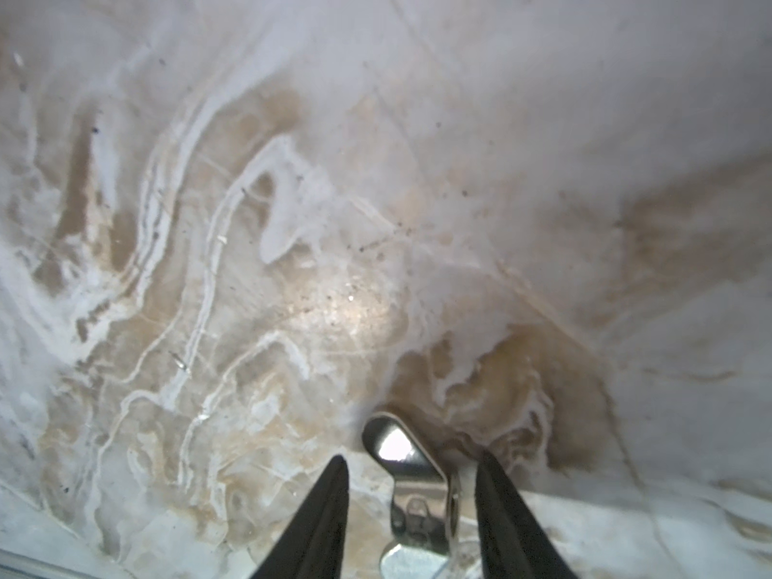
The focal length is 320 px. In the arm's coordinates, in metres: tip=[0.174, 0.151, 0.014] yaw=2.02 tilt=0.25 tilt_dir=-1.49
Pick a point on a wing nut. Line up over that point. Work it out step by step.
Wing nut: pixel (417, 506)
Where the gripper would land: (414, 472)
Error right in the image ~ 0.002 m
Error up in the image ~ -0.004 m
Image right, in the arm's axes = (cos(yaw), sin(yaw)) = (cos(2.02), sin(2.02)) = (-0.434, 0.901)
Image up, in the arm's axes = (-sin(yaw), cos(yaw)) = (-0.901, -0.434)
Move = error right * image right + error up * image up = 0.002 * (-0.434, 0.901) + (-0.004) * (-0.901, -0.434) = (0.003, 0.004) m
New position = tip + move = (0.174, 0.151) + (0.003, 0.004) = (0.177, 0.155) m
Length of the move = sqrt(0.003**2 + 0.004**2) = 0.005 m
Lined up before the move (within 0.02 m)? 0.005 < 0.02, so yes
